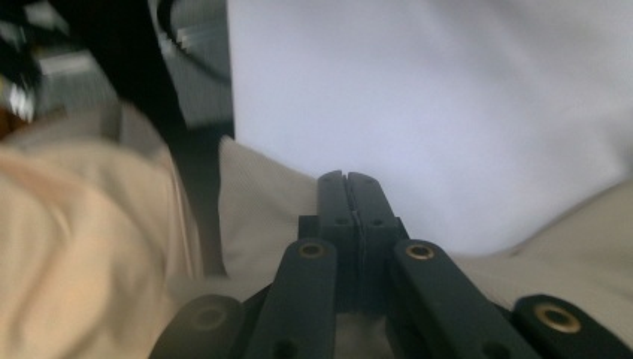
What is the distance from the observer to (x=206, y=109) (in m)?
1.16

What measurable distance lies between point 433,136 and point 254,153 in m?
0.08

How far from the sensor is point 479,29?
0.17 metres

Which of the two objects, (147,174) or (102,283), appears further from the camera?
(147,174)

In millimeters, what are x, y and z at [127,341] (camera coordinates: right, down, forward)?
(-98, 84, 167)

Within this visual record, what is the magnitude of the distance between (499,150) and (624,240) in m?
0.06

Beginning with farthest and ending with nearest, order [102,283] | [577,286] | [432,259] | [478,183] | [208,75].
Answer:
[208,75] → [102,283] → [478,183] → [577,286] → [432,259]

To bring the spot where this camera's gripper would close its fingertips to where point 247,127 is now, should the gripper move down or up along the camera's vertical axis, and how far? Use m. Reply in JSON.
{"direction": "up", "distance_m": 0.030}

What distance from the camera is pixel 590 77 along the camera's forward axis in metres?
0.16

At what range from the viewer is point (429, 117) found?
15.6 centimetres

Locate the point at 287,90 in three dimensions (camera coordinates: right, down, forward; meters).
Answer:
(-0.014, -0.044, 0.160)

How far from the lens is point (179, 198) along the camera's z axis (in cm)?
23.8

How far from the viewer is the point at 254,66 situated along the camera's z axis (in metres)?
0.17

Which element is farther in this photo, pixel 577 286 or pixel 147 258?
pixel 147 258

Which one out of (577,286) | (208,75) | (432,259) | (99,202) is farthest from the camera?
(208,75)

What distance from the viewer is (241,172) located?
4.93 inches

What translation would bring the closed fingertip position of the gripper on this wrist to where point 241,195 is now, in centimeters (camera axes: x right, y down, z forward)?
(-3.7, 0.0, 1.0)

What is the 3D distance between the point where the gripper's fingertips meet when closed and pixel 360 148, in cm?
4.1

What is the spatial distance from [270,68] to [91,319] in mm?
157

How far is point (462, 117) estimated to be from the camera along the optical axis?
15.7 cm

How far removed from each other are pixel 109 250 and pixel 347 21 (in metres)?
0.19

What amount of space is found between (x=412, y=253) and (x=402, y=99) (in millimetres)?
107

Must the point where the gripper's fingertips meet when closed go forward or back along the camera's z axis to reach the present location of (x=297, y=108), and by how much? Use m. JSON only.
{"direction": "forward", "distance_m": 0.042}

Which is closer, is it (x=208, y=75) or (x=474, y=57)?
(x=474, y=57)

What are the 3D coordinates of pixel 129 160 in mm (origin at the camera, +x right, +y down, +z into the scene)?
(-145, -14, 251)

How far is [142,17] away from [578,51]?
1.106ft

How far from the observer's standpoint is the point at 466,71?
0.16 metres
